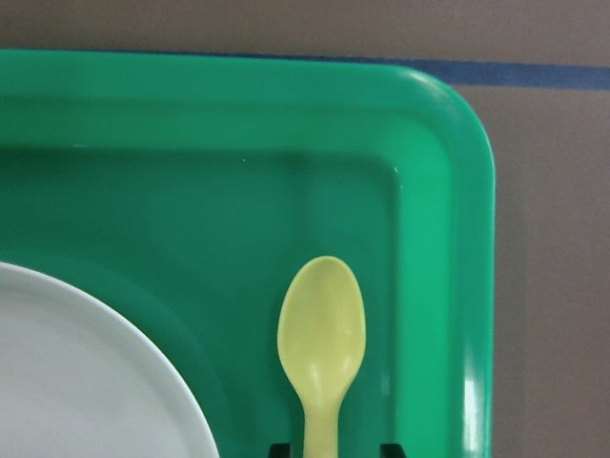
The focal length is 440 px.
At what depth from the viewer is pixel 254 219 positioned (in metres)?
0.17

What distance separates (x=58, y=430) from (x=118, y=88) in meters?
0.12

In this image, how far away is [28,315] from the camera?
15.7cm

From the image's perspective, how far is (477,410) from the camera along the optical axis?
0.493 feet

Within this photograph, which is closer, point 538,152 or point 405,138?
point 405,138

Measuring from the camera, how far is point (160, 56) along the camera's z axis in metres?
0.14

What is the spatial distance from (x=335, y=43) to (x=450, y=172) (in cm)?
7.0

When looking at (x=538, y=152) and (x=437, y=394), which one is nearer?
(x=437, y=394)

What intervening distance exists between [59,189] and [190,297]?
63 millimetres

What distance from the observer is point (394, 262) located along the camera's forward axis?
0.17 metres

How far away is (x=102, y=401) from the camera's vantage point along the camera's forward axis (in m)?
0.16

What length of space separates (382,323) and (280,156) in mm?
77

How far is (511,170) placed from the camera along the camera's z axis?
0.18 m

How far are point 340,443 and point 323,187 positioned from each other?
10.0 centimetres

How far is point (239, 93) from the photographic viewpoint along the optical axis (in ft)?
0.46

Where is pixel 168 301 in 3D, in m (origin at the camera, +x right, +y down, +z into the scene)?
(-0.052, 0.027, 0.168)

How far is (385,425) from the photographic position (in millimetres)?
175

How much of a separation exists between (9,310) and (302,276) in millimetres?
105

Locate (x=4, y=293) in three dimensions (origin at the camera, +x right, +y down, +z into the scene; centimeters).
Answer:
(-10.7, 2.2, 15.6)

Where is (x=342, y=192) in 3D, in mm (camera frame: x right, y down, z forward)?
(15, -15, 174)
